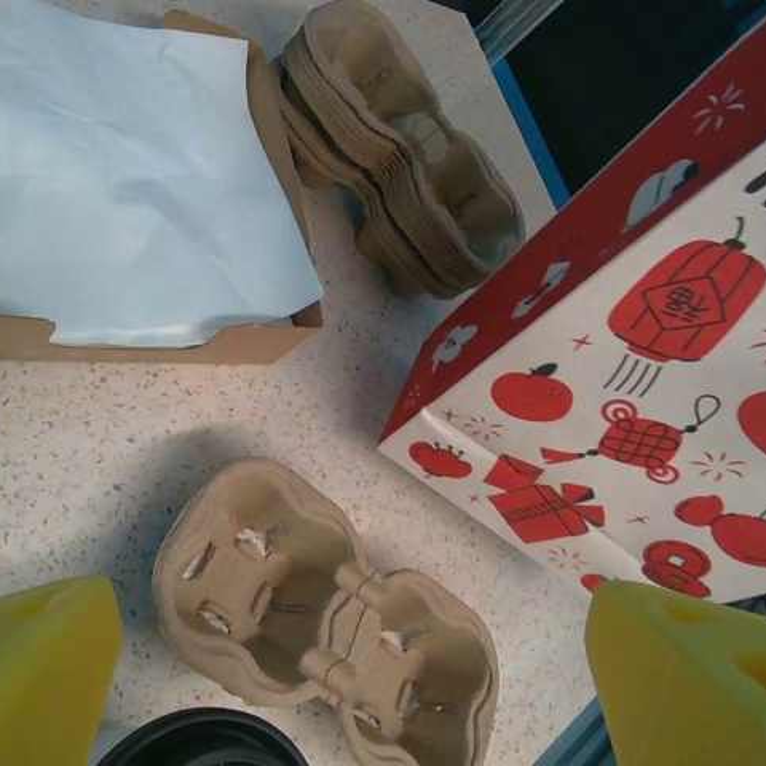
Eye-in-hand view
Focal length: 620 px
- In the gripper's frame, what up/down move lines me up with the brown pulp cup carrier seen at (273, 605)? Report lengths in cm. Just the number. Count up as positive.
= -18.7
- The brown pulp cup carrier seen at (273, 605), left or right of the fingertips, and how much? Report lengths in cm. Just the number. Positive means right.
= -4.2
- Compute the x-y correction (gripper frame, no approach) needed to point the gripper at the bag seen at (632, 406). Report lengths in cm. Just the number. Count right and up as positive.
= [12.9, -6.6]
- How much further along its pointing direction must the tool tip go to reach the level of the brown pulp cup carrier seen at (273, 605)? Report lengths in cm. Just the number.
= 17.6
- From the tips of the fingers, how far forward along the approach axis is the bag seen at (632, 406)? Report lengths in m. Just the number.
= 0.183
